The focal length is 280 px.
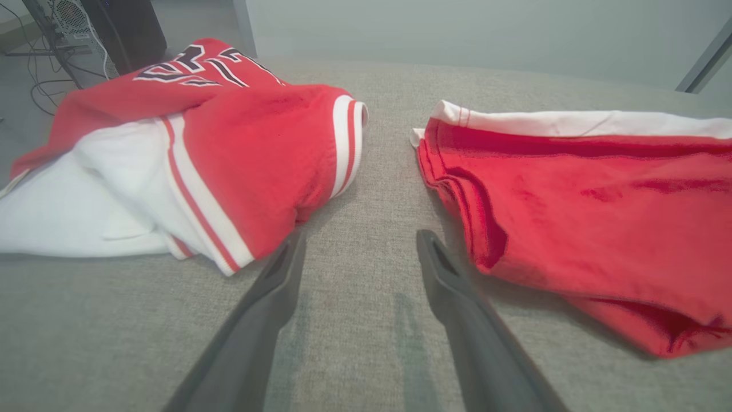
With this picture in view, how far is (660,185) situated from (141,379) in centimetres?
28.0

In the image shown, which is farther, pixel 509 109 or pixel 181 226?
pixel 509 109

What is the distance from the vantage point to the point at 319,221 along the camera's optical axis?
0.160 m

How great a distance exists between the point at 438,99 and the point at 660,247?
7.41 inches

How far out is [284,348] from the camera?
11.8cm

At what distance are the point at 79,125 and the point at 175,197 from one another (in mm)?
172

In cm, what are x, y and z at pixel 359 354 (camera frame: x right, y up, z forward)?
(-0.2, -6.4, 11.7)

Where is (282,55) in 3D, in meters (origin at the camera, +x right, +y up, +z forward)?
(-0.172, 0.305, 0.592)

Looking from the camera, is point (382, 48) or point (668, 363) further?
point (382, 48)

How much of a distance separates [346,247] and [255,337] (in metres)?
0.085

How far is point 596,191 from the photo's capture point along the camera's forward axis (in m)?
0.157

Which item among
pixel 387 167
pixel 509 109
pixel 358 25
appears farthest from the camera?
pixel 358 25

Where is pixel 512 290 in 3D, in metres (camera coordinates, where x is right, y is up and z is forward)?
(0.070, -0.043, 0.132)

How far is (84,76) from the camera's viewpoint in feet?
3.056

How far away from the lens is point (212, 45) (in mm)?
222

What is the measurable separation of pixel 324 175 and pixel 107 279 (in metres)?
0.122

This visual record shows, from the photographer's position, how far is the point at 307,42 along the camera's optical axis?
57.0 centimetres

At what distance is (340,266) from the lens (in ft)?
0.466

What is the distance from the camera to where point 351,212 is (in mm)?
164

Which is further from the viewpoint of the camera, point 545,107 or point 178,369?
point 545,107

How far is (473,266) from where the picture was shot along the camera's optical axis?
0.139 m

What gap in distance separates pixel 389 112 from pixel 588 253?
0.561ft

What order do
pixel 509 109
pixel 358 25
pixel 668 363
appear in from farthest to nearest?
pixel 358 25 → pixel 509 109 → pixel 668 363
